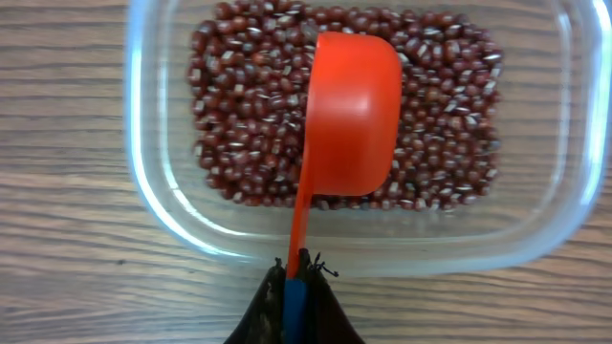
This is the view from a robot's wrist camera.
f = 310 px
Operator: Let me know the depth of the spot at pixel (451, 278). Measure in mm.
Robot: 180 mm
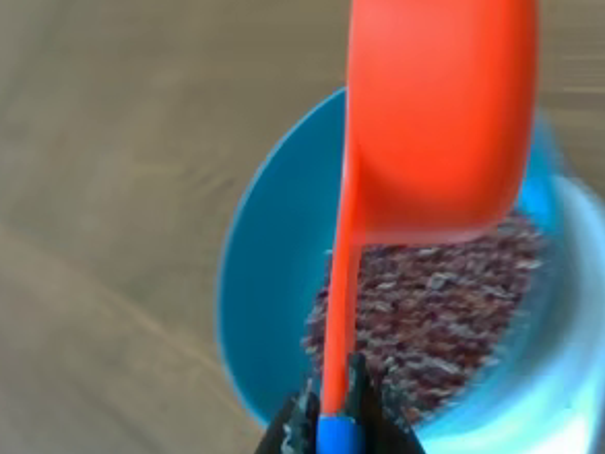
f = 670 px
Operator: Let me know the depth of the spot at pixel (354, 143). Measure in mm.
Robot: 101 mm
